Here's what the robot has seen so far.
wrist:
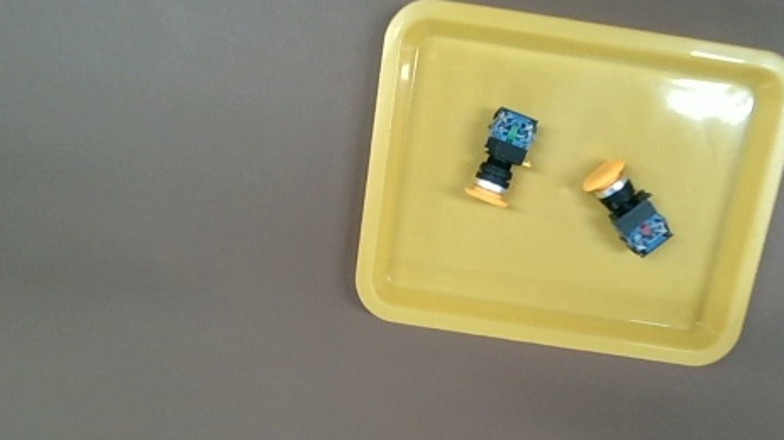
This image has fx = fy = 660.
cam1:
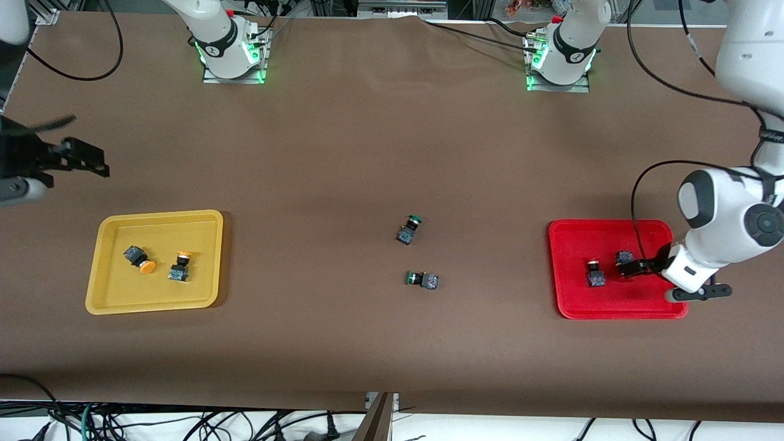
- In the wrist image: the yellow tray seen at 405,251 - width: 34 centimeters
